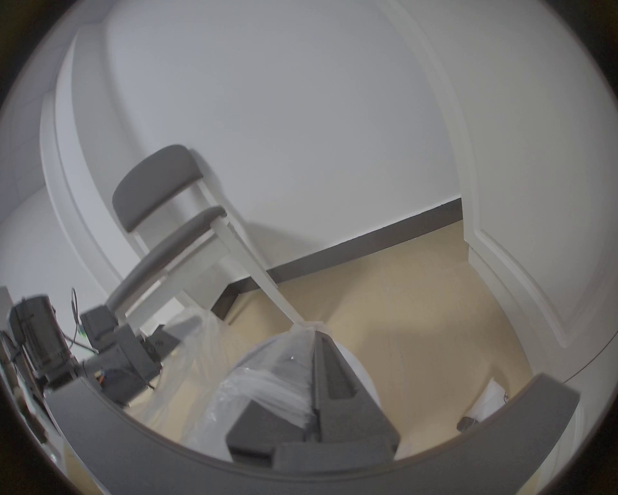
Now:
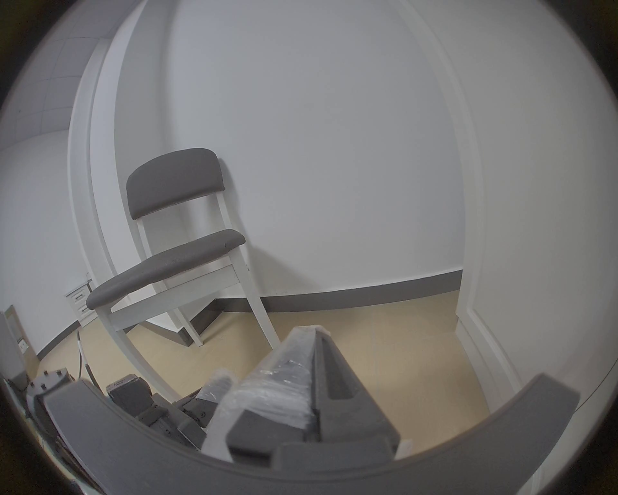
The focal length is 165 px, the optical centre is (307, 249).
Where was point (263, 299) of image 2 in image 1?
[269, 271]
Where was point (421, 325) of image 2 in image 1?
[430, 260]
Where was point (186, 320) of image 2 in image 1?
[202, 308]
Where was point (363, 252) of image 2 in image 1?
[355, 198]
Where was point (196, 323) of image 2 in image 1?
[217, 310]
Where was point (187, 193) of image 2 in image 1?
[169, 191]
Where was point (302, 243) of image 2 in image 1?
[291, 205]
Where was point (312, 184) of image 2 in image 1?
[284, 143]
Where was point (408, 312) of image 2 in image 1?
[415, 250]
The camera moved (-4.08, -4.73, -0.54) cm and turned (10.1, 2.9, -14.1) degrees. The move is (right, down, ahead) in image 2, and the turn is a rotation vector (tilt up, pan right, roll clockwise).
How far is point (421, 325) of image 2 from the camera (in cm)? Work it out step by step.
Same point in image 1: (430, 260)
Lens distortion: too large to triangulate
Estimated depth ≈ 46.2 cm
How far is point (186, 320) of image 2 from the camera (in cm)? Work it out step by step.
Same point in image 1: (202, 308)
Lens distortion: too large to triangulate
Estimated depth ≈ 57.6 cm
